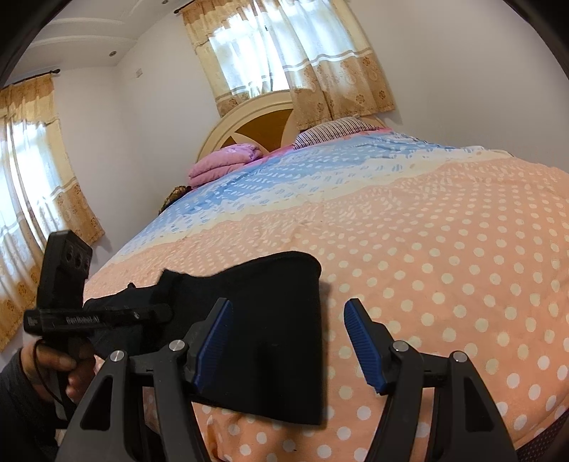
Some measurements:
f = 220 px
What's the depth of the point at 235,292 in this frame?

~6.6 inches

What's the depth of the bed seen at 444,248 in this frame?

~5.7 inches

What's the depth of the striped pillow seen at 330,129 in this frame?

~55.0 inches

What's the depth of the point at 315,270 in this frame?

~6.5 inches

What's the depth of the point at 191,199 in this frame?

~47.8 inches

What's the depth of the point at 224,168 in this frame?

~60.0 inches

